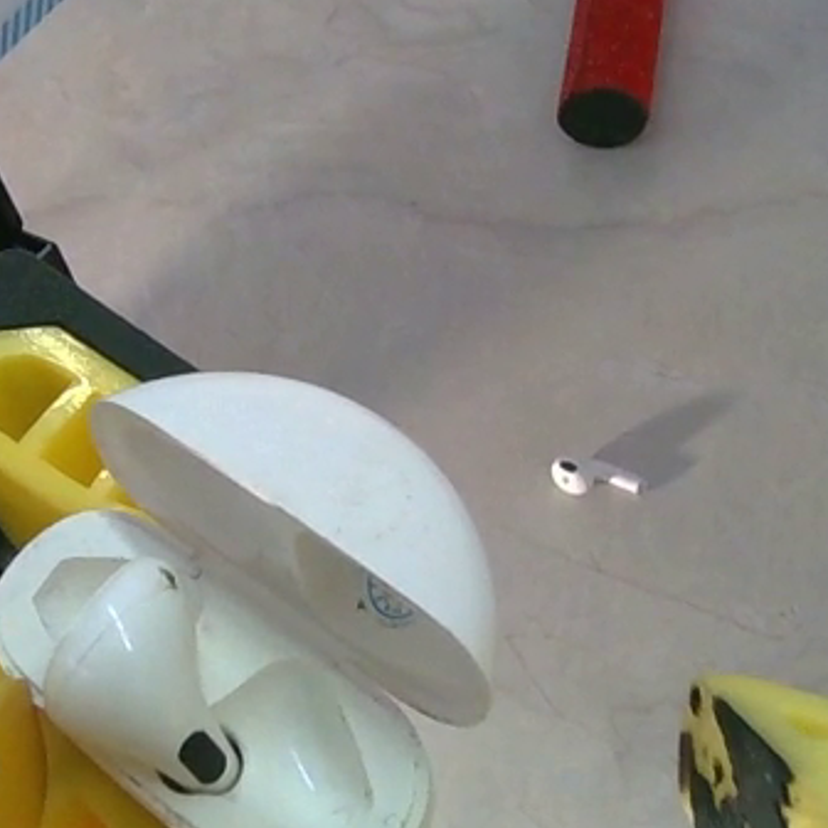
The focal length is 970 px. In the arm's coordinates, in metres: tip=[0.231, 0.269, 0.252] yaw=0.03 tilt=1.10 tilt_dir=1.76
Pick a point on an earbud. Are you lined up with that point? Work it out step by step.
Earbud: pixel (124, 693)
Where the gripper would land if it went straight down: (365, 732)
Error right in the image ≈ -0.018 m
Error up in the image ≈ 0.002 m
Image right, in the arm's axes = (cos(yaw), sin(yaw)) = (cos(0.03), sin(0.03)) = (1.000, 0.030)
Image up, in the arm's axes = (-sin(yaw), cos(yaw)) = (-0.030, 1.000)
Move = error right × image right + error up × image up = -0.018 × (1.000, 0.030) + 0.002 × (-0.030, 1.000) = (-0.018, 0.001) m
Target = tip + move = (0.231, 0.269) + (-0.018, 0.001) = (0.213, 0.270) m
Length of the move = √((-0.018)² + 0.001²) = 0.018 m
Lined up (within 0.02 m)? 0.018 < 0.02, so yes
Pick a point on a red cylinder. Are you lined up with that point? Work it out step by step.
Red cylinder: pixel (612, 65)
Where the gripper would land if it went straight down: (365, 732)
Error right in the image ≈ 0.057 m
Error up in the image ≈ 0.318 m
Image right, in the arm's axes = (cos(yaw), sin(yaw)) = (cos(0.03), sin(0.03)) = (1.000, 0.030)
Image up, in the arm's axes = (-sin(yaw), cos(yaw)) = (-0.030, 1.000)
Move = error right × image right + error up × image up = 0.057 × (1.000, 0.030) + 0.318 × (-0.030, 1.000) = (0.047, 0.320) m
Target = tip + move = (0.231, 0.269) + (0.047, 0.320) = (0.278, 0.589) m
Length of the move = √(0.047² + 0.320²) = 0.323 m
Lined up (within 0.02 m)? 0.323 ≥ 0.02, so no
